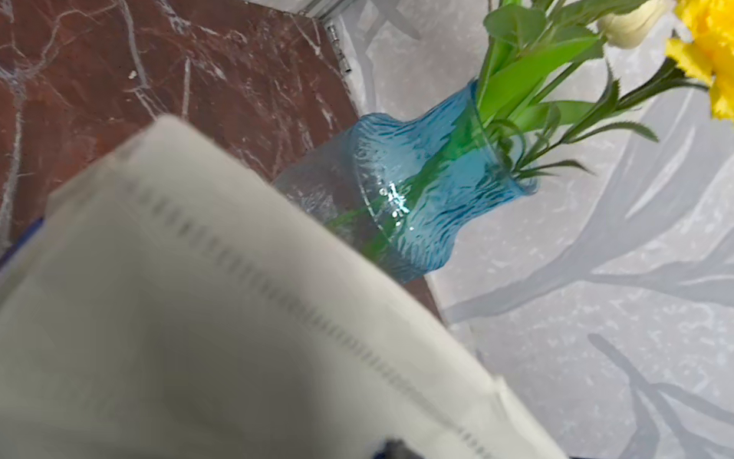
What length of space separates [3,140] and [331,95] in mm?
349

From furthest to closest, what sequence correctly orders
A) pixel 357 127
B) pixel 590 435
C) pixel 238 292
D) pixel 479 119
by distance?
pixel 590 435 > pixel 357 127 > pixel 479 119 > pixel 238 292

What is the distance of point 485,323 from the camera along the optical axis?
606 mm

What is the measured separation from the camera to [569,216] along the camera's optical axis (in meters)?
0.543

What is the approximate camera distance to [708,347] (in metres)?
0.500

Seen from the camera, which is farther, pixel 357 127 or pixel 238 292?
pixel 357 127

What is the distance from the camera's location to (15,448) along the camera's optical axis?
7.7 cm

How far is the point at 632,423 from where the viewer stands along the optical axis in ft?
1.784

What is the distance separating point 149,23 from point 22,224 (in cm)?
19.8

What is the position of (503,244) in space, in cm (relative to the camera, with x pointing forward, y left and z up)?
(58.2, -14.5, -1.2)

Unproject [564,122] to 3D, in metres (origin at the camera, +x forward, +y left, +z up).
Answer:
(0.366, -0.135, 0.071)

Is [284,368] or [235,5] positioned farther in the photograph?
[235,5]

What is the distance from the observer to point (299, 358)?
81mm

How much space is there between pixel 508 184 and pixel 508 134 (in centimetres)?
3.1

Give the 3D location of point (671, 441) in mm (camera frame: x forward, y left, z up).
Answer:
(528, -278, -178)

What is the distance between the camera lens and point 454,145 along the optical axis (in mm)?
350

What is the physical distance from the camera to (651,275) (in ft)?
1.687

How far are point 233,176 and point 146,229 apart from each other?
0.040 ft

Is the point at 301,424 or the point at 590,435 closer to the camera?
the point at 301,424

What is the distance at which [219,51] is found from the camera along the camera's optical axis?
17.78 inches

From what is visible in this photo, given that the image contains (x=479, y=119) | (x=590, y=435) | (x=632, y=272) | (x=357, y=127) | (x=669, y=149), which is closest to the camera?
(x=479, y=119)

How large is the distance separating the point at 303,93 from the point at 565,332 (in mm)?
354

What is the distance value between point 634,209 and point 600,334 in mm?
120
